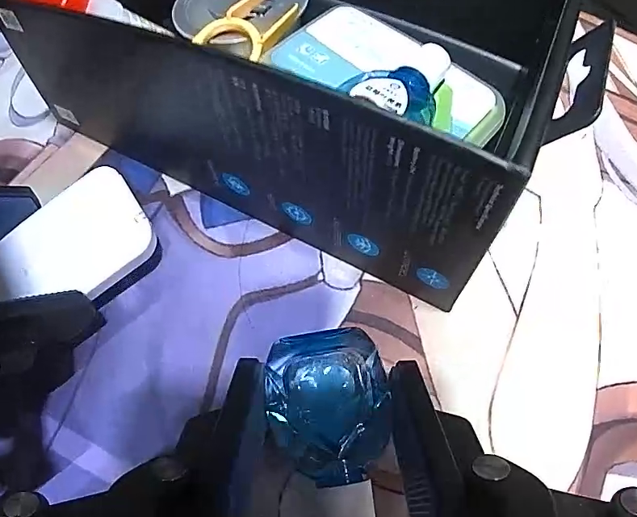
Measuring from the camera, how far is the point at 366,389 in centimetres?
11.5

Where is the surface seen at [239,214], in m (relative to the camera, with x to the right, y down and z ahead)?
(-0.026, -0.014, 0.163)

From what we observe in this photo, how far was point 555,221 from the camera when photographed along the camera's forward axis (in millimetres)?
158

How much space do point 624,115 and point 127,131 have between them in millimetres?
200

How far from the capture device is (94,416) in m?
0.136

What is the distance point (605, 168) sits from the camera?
167 millimetres

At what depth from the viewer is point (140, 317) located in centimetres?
14.9

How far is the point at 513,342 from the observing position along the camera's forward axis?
0.141 m

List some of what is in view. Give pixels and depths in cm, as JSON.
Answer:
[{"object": "light blue case", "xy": [353, 48], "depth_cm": 16.5}, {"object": "white block", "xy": [68, 237], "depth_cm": 14.1}, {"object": "printed mat", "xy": [627, 260], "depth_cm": 15.1}, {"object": "blue faceted bottle", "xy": [327, 413], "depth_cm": 11.3}]

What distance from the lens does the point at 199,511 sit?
73 millimetres

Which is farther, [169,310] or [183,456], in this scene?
[169,310]

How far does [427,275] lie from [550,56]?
0.066 meters

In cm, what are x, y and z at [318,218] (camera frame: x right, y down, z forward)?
(0.0, -1.1, 13.9)

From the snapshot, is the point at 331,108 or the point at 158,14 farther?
the point at 158,14

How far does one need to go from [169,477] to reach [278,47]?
0.477 ft

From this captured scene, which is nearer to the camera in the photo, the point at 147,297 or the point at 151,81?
the point at 151,81

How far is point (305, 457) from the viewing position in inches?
4.47

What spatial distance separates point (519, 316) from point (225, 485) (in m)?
0.105
